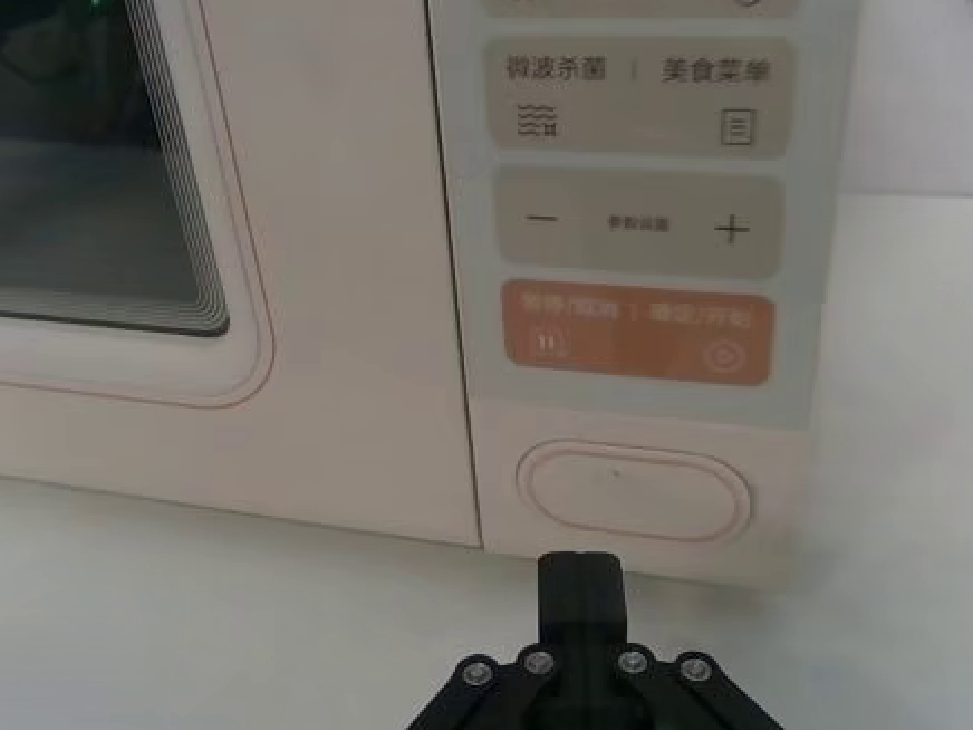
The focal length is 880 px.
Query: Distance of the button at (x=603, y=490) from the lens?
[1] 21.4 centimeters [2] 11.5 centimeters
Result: 1
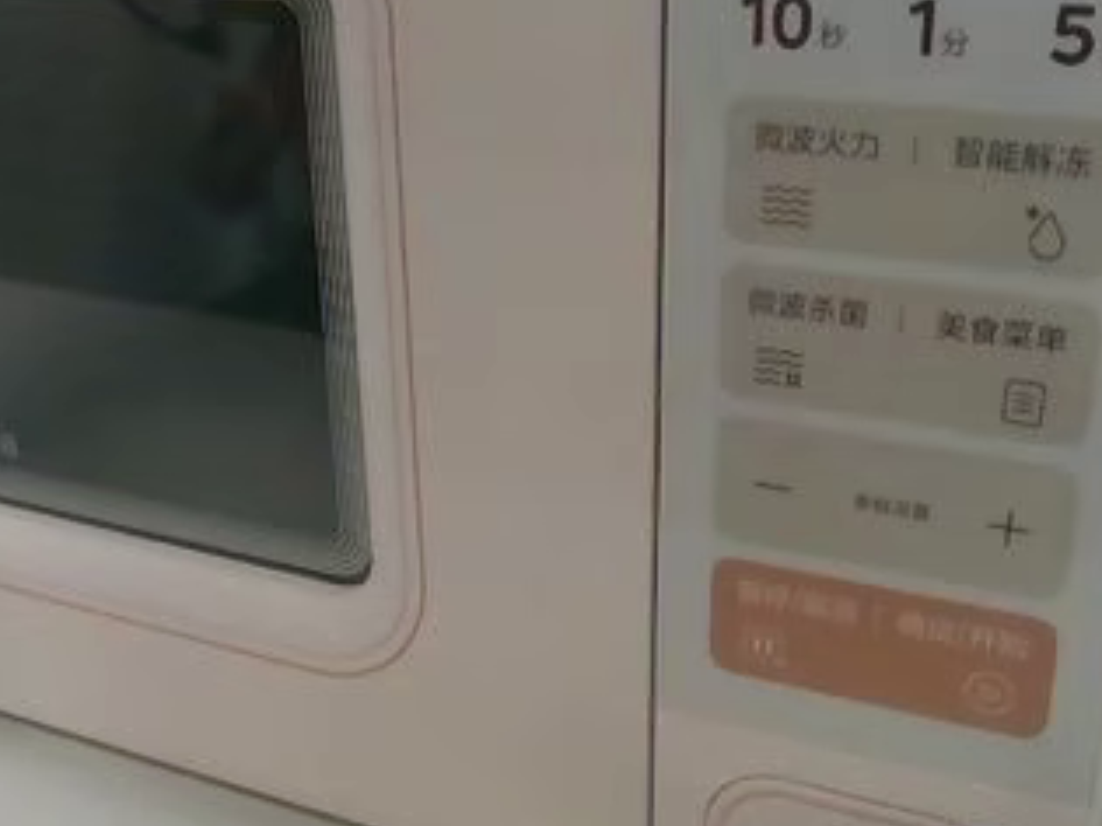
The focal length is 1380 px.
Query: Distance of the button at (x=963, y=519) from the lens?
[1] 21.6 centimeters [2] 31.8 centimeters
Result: 1
